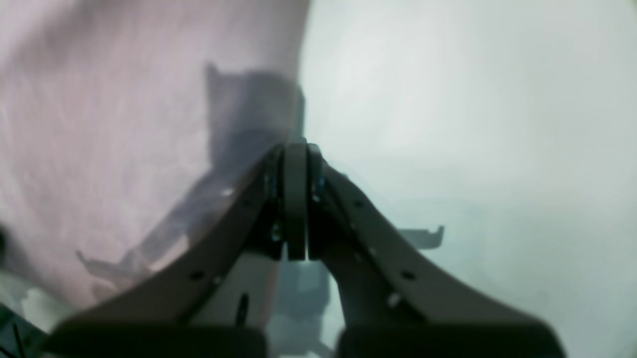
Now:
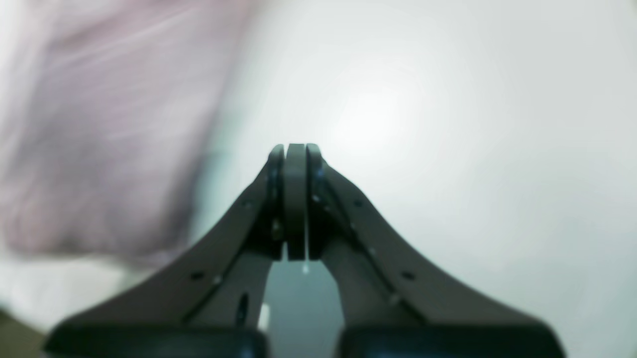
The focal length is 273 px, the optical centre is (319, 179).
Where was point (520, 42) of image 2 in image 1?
[628, 160]
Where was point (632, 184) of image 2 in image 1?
[632, 320]
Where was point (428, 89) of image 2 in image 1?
[498, 181]
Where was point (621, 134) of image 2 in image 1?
out of view
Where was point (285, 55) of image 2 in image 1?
[332, 75]
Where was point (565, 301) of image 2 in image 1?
out of view
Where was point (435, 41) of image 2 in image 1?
[538, 125]
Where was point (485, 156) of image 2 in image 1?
[519, 266]
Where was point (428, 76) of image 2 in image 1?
[506, 166]
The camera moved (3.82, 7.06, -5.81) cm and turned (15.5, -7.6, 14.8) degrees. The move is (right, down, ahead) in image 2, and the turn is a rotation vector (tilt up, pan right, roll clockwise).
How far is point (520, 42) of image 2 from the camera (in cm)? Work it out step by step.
In image 1: (628, 160)
Lens distortion: too large to triangulate
Estimated depth ≈ 17.3 cm
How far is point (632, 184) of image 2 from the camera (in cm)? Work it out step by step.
In image 1: (632, 320)
Lens distortion: too large to triangulate
Estimated depth ≈ 17.9 cm
